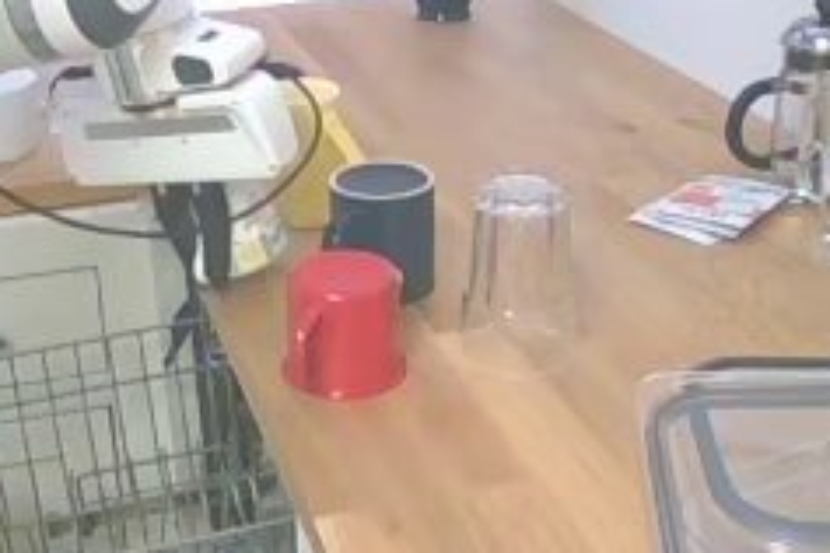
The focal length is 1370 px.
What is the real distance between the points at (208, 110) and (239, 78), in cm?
3.8
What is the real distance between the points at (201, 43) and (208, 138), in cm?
7.3
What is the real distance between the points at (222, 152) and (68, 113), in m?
0.139
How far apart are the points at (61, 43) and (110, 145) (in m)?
0.175
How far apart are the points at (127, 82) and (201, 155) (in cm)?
8.0
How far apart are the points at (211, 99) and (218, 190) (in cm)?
9.7
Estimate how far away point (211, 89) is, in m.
0.986
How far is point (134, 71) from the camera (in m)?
0.995
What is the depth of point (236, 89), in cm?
97.9
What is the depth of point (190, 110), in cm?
101.9
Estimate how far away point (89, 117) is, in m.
1.069
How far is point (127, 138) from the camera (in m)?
1.058
